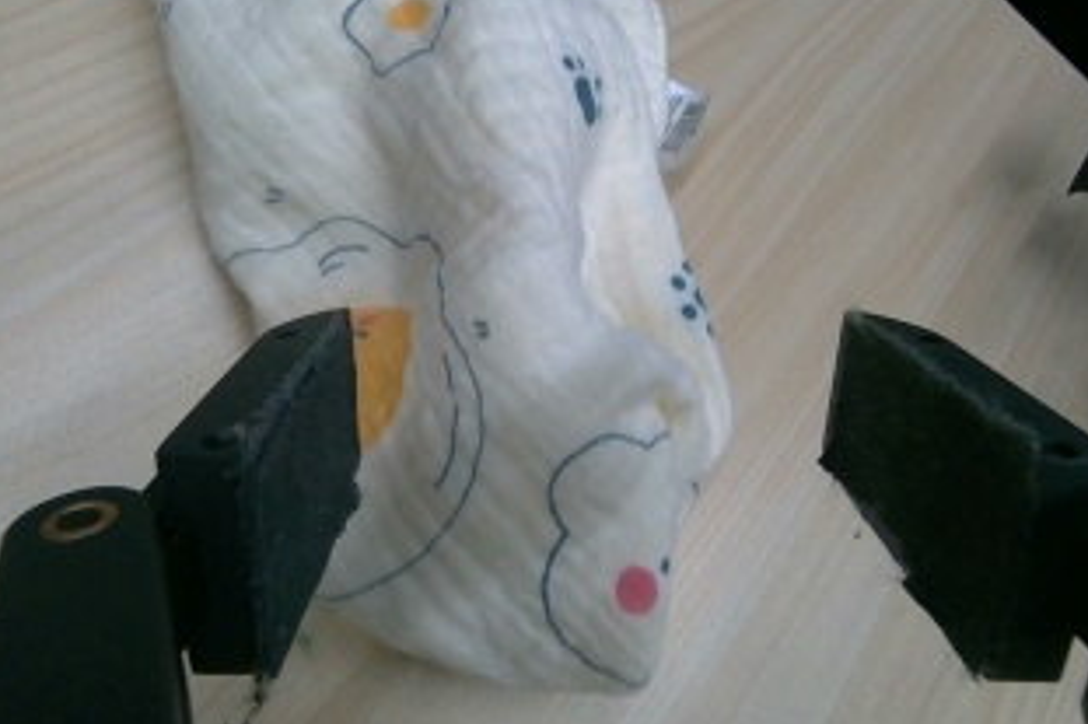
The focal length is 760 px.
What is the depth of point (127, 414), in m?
0.15
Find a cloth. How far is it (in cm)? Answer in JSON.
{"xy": [488, 299], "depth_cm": 12.6}
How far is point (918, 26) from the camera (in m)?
0.31
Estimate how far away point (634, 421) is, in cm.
13.4
